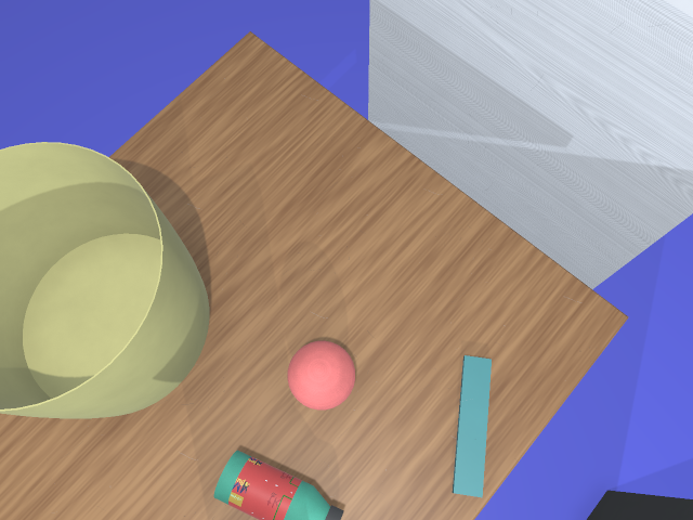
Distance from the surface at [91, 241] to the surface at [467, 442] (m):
0.458 metres
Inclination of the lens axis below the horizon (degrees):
71°
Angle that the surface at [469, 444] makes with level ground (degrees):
0°
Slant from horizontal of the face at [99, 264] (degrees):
0°
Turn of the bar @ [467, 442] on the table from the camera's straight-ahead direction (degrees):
13°
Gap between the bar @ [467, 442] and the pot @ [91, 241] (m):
0.268 metres
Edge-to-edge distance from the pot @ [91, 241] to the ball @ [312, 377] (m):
0.095 metres
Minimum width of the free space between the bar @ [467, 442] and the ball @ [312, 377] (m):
0.109 metres
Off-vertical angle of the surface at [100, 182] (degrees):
1°
